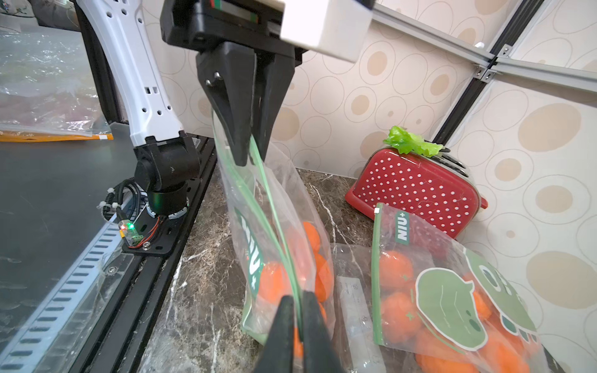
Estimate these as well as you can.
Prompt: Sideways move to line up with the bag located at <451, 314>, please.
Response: Should be 22.4cm to the right.

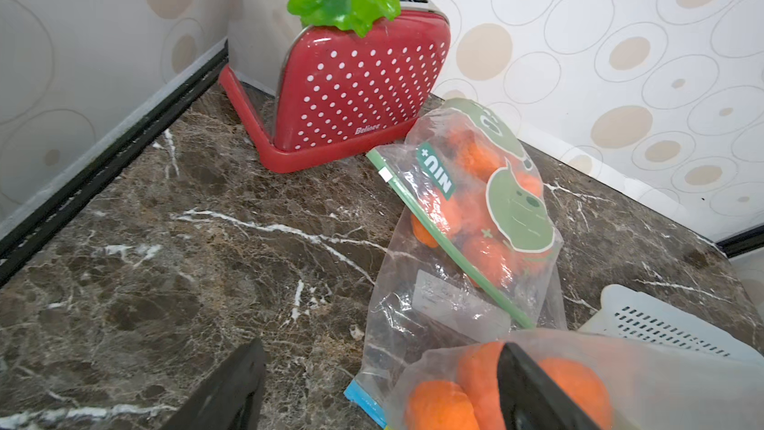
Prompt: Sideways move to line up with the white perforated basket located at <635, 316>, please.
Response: Should be 31.3cm to the right.

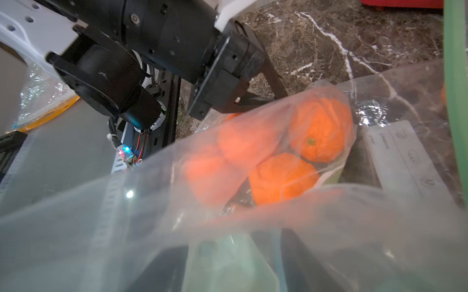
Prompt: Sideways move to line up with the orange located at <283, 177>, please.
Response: Should be 5.0cm to the right.

